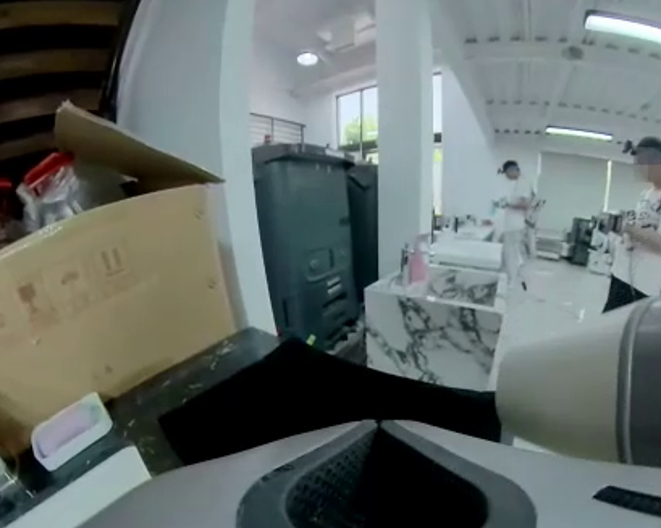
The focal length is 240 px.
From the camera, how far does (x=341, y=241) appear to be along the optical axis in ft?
4.034

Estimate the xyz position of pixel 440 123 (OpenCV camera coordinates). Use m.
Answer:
(1.980, -2.764, 4.153)

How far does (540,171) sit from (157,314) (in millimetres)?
5995

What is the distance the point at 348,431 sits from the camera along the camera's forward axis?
0.290ft

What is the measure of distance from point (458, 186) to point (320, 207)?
13.496 feet

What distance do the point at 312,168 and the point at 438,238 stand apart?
115.1 centimetres

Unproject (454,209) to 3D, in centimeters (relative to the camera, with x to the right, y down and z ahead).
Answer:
(231.1, -110.5, 426.7)

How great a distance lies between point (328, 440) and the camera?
0.273 feet

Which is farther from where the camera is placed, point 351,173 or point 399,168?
point 351,173

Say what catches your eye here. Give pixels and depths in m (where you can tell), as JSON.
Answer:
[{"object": "dark bin", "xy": [307, 254], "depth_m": 1.049}, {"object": "marble block", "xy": [438, 317], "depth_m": 0.680}, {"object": "open cardboard box", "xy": [60, 294]}, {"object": "black cloth bag", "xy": [301, 391], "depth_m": 0.374}]

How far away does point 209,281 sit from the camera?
422mm

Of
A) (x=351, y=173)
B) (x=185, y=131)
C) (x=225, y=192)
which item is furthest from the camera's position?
(x=351, y=173)

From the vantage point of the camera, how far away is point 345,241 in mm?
1255

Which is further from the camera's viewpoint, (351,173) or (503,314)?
(351,173)

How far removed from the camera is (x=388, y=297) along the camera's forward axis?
2.567ft

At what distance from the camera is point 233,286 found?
739 mm

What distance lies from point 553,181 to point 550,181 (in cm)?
6.8

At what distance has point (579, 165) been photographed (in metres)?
3.283
